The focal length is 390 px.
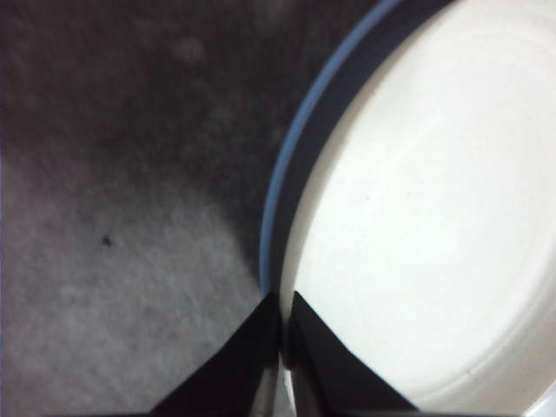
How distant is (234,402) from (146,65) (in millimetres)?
103

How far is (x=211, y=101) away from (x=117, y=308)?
0.08 meters

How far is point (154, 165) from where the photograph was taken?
0.14 m

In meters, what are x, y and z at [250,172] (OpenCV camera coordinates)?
(-0.013, -0.014, 0.149)

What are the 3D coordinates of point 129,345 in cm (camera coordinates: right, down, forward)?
(-6.0, 5.3, 15.5)

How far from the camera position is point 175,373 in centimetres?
16.8

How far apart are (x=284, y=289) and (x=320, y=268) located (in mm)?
28

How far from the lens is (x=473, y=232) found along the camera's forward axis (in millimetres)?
184

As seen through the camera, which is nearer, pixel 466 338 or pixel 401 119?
pixel 401 119

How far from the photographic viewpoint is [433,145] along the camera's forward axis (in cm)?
15.2

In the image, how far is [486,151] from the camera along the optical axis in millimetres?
166

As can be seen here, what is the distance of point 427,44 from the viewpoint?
129 mm

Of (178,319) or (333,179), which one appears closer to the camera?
(333,179)

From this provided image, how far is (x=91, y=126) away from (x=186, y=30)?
0.139ft

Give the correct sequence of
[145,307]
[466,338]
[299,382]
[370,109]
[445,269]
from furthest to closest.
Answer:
[466,338], [445,269], [145,307], [370,109], [299,382]

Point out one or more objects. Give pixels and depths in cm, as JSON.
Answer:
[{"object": "white plate", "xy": [433, 217], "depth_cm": 16.8}]

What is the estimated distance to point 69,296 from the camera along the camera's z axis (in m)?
0.14

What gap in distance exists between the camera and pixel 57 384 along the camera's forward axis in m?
0.15
